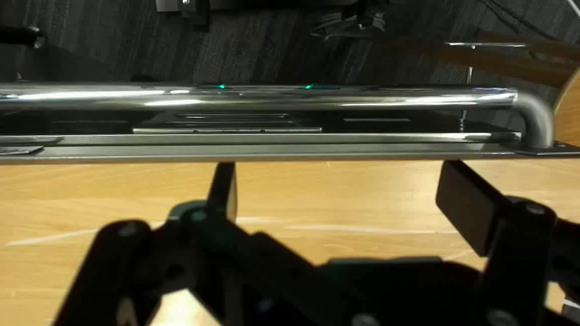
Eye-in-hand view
Which would the camera see as farther away: point (484, 280) or the metal rail at (241, 97)?

The metal rail at (241, 97).

Which would the camera see as farther away: point (127, 70) or point (322, 208)?

Point (127, 70).

Which would the camera see as farther away: point (156, 274) or point (232, 36)?

Point (232, 36).

From the camera, how far is point (133, 2)? No need to be exact.

~97 cm.

How far away does point (63, 76) sit from the point where this was shot? No need to be exact.

~102 cm.

Determine the distance from the metal rail at (241, 97) to point (232, 36). No need to be exact.

~77 cm.

Estimate the distance that separates point (322, 208) and point (63, 76). No need to be exact.

~99 cm.

